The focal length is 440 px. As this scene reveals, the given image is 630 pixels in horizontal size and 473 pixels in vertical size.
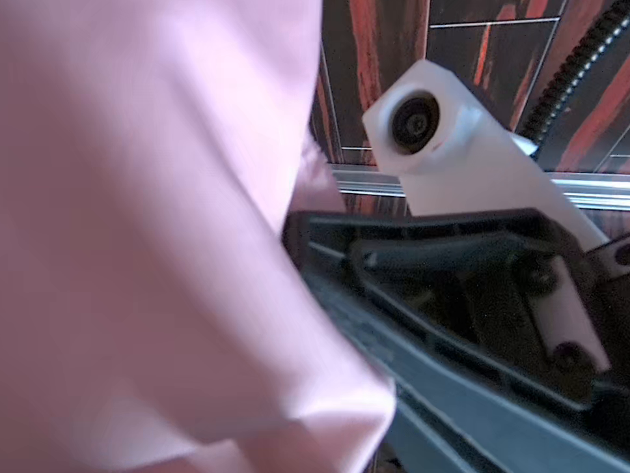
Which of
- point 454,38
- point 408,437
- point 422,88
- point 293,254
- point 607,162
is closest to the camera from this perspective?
point 293,254

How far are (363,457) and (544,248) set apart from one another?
7.0 centimetres

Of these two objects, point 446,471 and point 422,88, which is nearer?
point 446,471

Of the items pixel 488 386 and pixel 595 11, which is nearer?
pixel 488 386

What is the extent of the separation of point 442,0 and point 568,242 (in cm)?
40.4

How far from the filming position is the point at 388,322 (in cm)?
8.7

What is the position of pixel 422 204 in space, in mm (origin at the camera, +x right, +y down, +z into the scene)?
(38, -11, 178)

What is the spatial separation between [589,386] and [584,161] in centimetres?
65.4

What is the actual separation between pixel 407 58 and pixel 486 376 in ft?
1.630

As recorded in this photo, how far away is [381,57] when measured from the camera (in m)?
0.542

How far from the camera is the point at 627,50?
1.655ft

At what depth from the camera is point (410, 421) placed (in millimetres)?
101

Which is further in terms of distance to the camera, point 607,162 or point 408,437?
point 607,162

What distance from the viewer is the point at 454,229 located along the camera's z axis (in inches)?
4.48

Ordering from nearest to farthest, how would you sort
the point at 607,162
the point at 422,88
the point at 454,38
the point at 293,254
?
the point at 293,254
the point at 422,88
the point at 454,38
the point at 607,162

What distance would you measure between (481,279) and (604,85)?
0.513 meters

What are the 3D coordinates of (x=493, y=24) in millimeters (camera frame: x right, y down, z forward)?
(165, -192, 487)

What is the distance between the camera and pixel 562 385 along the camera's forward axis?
0.331ft

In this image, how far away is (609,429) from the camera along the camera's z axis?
3.95 inches

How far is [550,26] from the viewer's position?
19.09 inches

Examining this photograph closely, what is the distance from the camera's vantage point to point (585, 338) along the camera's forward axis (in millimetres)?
111

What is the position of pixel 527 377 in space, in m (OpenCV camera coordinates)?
(0.039, 0.025, 0.094)
